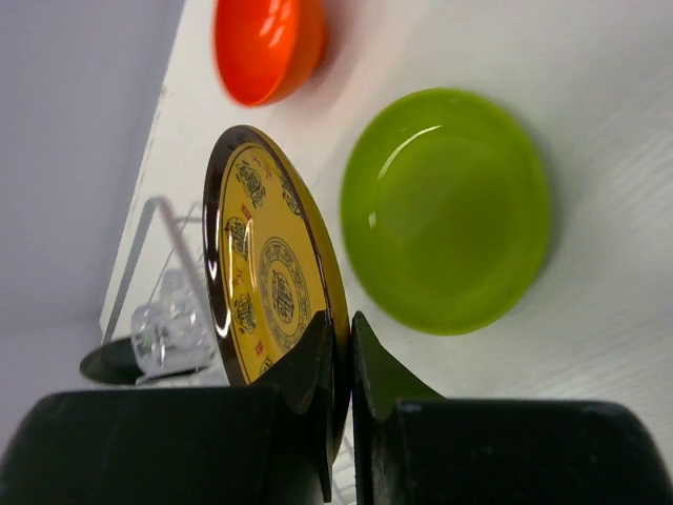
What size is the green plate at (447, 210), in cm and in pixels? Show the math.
Real size ≈ 14.7 cm
Edges: (446, 88), (446, 335)
Size in pixels = 335 - 88 = 247 px
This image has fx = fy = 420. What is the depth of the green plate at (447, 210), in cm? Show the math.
Distance = focal length · real size / size in pixels = 420 · 14.7 / 247 = 25.0 cm
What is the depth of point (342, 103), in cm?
32.0
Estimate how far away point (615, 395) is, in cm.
20.7
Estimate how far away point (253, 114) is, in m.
0.407
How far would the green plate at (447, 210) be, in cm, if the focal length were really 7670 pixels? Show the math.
Distance = focal length · real size / size in pixels = 7670 · 14.7 / 247 = 456.5 cm
